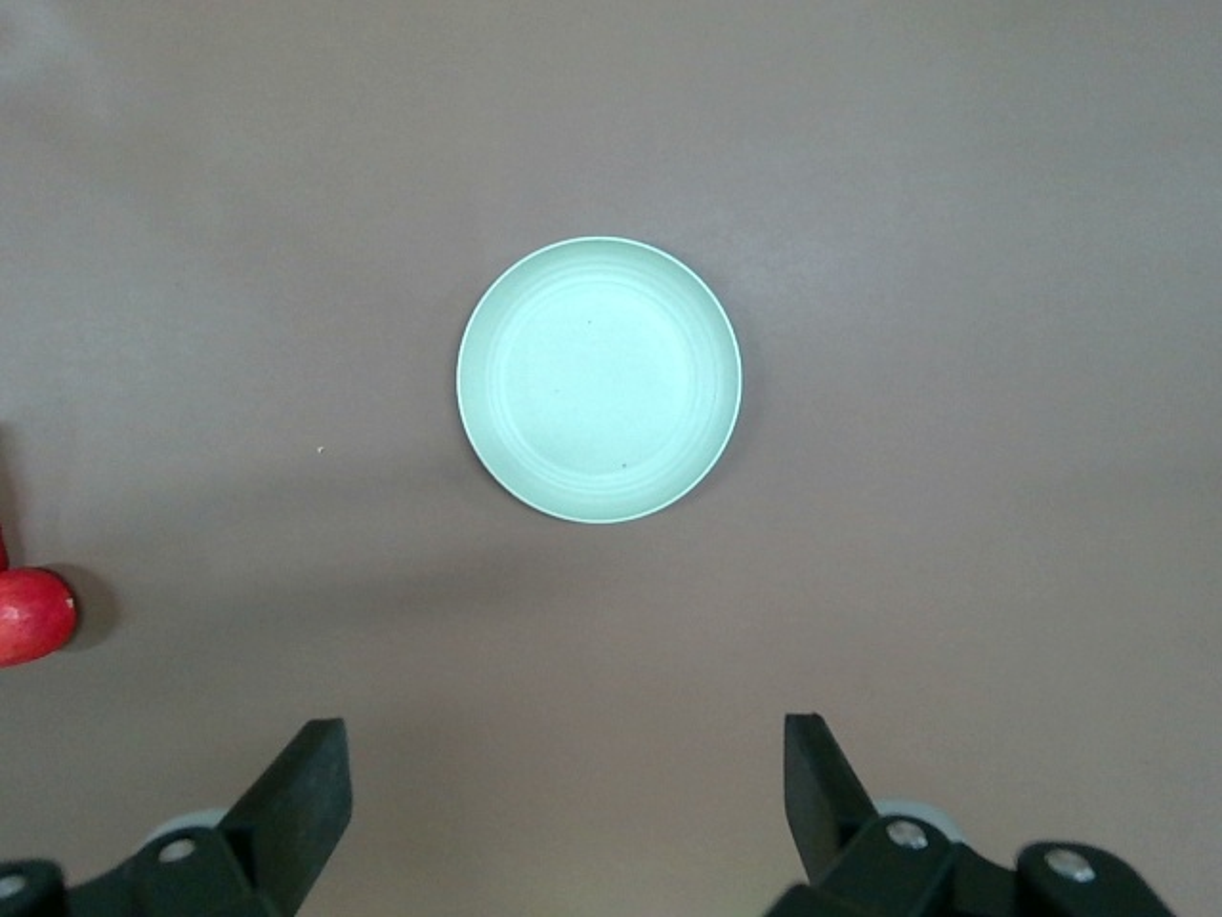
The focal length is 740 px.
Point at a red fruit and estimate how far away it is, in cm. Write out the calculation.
Position in the image: (35, 600)
Edges: (38, 570), (38, 656)
Size in the image = 656 - 570 = 86 px
True size: about 6.8 cm
Depth = focal length * true size / size in the image = 740 * 6.8 / 86 = 58.5 cm
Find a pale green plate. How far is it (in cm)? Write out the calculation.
Position in the image: (600, 371)
Edges: (599, 237), (599, 522)
Size in the image = 522 - 237 = 285 px
True size: about 22.6 cm
Depth = focal length * true size / size in the image = 740 * 22.6 / 285 = 58.7 cm
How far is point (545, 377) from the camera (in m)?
0.602
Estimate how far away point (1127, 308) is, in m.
0.606
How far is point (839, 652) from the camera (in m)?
0.644
